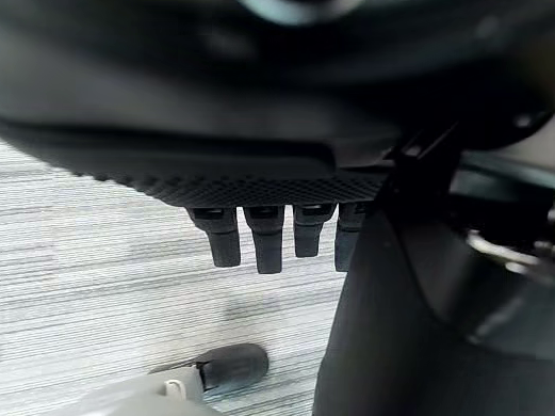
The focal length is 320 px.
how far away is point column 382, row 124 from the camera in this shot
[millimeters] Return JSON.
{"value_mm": 57}

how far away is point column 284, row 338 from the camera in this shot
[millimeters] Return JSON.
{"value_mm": 541}

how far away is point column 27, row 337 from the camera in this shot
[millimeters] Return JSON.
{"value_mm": 507}

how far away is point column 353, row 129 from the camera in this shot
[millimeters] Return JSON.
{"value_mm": 58}

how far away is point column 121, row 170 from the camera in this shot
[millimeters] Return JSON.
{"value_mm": 68}

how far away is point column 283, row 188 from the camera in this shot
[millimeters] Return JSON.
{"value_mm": 80}

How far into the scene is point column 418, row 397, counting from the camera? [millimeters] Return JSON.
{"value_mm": 56}

